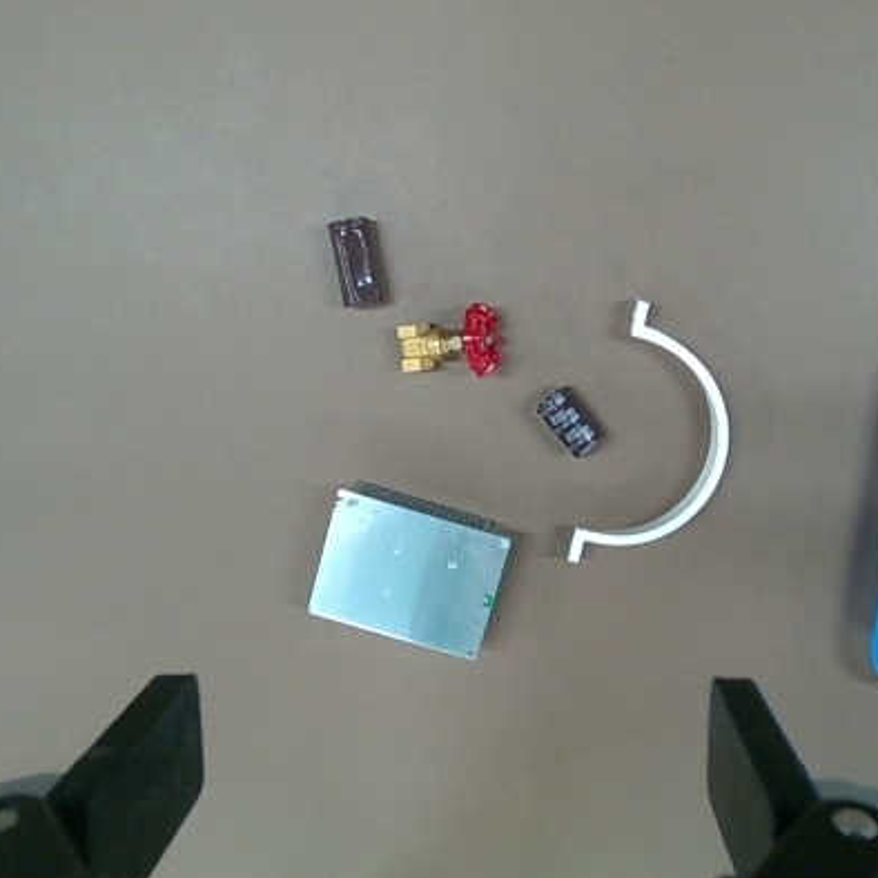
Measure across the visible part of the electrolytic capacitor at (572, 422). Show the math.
Actual size ~ 5.5 cm
Edge pixels: (545, 392), (595, 449)
Size in the image = sqrt((595 - 545)**2 + (449 - 392)**2) = 76 px
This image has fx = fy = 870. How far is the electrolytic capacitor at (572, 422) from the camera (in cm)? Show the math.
Depth = focal length * actual size / size in the image = 870 * 5.5 / 76 = 63.0 cm
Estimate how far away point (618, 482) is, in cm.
65.3
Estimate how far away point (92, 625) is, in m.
0.684
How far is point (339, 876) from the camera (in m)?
0.705
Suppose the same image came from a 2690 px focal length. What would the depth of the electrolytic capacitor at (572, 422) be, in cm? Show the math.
Depth = focal length * actual size / size in the image = 2690 * 5.5 / 76 = 194.7 cm
